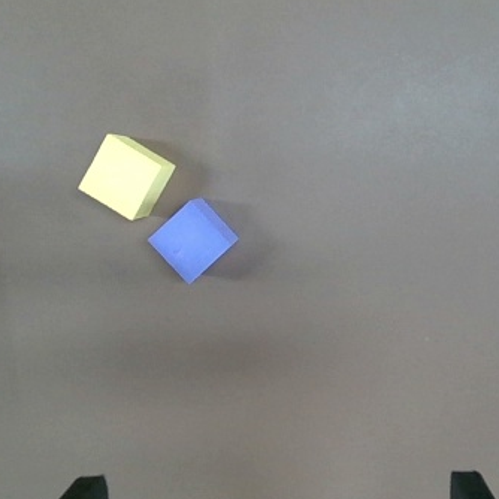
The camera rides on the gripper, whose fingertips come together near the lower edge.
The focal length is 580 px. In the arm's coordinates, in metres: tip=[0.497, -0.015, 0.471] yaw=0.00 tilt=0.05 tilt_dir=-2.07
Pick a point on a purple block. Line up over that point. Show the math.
Purple block: pixel (193, 239)
Spot straight below the gripper: (315, 257)
Error right in the image ≈ -0.119 m
Error up in the image ≈ 0.026 m
Image right, in the arm's axes = (cos(yaw), sin(yaw)) = (cos(0.00), sin(0.00)) = (1.000, 0.000)
Image up, in the arm's axes = (-sin(yaw), cos(yaw)) = (0.000, 1.000)
Move = error right × image right + error up × image up = -0.119 × (1.000, 0.000) + 0.026 × (0.000, 1.000) = (-0.119, 0.026) m
Target = tip + move = (0.497, -0.015) + (-0.119, 0.026) = (0.378, 0.011) m
Length of the move = √((-0.119)² + 0.026²) = 0.122 m
Lined up before the move (within 0.02 m)? 0.122 ≥ 0.02, so no
